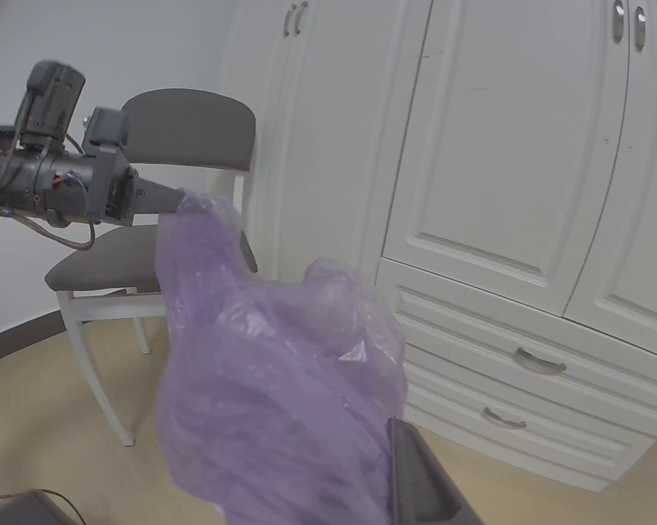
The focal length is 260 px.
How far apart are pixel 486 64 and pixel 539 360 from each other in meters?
0.581

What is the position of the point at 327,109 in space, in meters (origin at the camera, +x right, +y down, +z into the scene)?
(-0.013, -0.373, 0.592)

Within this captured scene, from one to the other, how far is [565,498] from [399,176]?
0.917 meters

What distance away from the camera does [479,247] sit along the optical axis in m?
0.436

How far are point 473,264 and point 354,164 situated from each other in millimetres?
341

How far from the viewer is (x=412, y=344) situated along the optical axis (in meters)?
0.555

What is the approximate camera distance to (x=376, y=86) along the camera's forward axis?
505mm

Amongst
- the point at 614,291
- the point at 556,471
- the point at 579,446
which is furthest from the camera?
the point at 556,471

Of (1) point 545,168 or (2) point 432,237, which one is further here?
(2) point 432,237

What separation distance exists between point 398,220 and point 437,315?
22.0 centimetres

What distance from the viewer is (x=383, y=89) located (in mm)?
496

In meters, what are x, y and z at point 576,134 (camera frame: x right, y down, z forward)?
(0.405, -0.238, 0.290)

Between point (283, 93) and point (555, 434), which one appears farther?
point (283, 93)

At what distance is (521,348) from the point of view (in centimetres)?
39.8

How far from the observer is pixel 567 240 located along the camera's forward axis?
33.1cm

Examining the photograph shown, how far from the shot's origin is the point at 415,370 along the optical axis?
0.572 meters

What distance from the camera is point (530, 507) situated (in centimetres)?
32.1

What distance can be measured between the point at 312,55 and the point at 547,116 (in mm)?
576

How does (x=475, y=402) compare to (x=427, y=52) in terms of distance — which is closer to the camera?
(x=427, y=52)

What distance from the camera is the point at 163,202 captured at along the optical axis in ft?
0.640

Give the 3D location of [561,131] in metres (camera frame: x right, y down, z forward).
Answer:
(0.383, -0.243, 0.307)

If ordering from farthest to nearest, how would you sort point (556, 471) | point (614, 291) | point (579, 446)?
point (556, 471) → point (579, 446) → point (614, 291)

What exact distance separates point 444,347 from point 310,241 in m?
0.430
